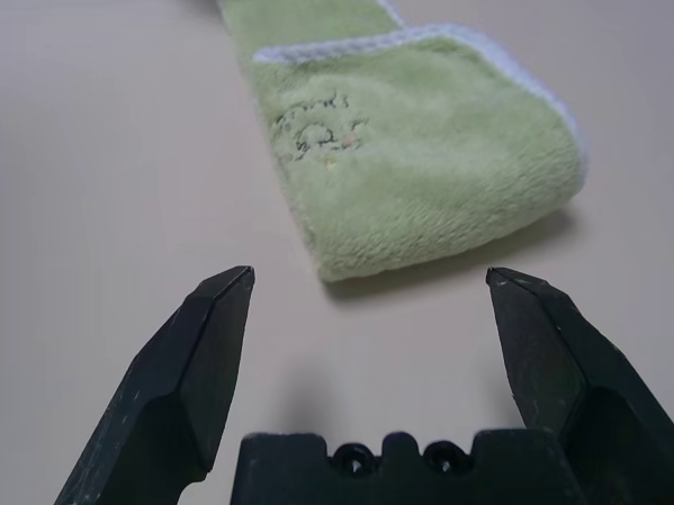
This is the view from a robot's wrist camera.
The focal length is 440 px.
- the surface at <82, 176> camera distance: 21.1 cm
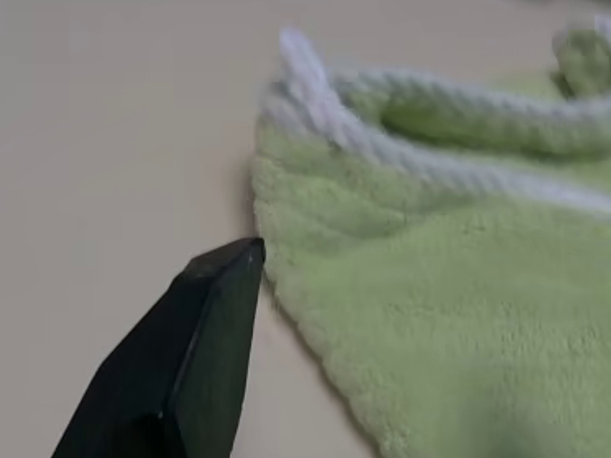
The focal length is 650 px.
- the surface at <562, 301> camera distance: 21.2 cm
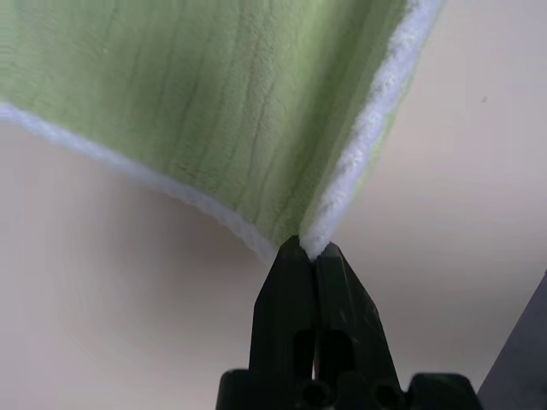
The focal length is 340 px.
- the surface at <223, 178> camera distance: 13.8 cm
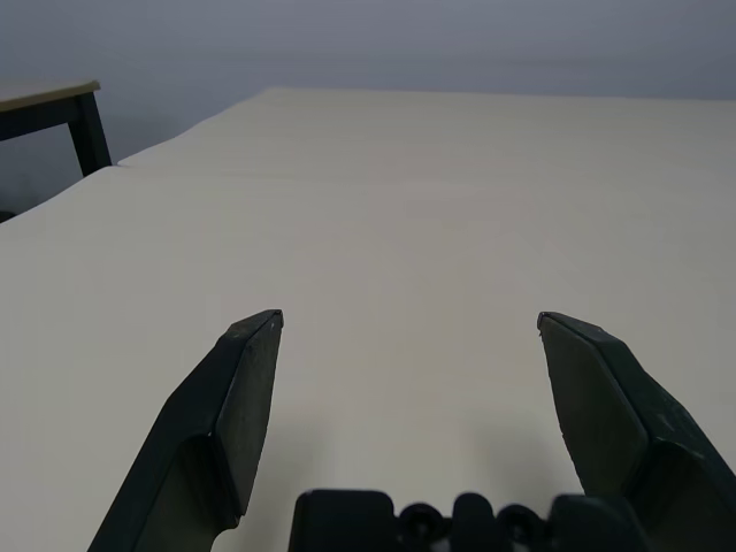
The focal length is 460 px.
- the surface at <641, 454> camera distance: 7.4 cm
